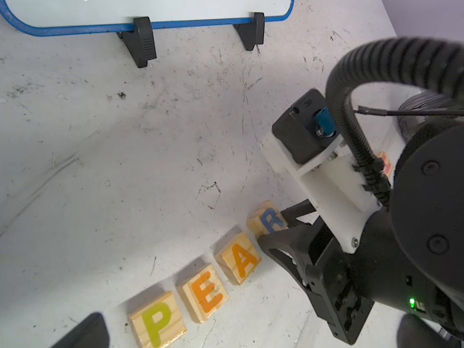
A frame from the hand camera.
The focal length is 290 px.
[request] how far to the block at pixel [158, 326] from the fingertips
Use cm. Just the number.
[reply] 13.1
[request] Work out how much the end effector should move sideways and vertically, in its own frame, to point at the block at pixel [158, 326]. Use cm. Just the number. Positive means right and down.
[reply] (-6.6, 9.1)
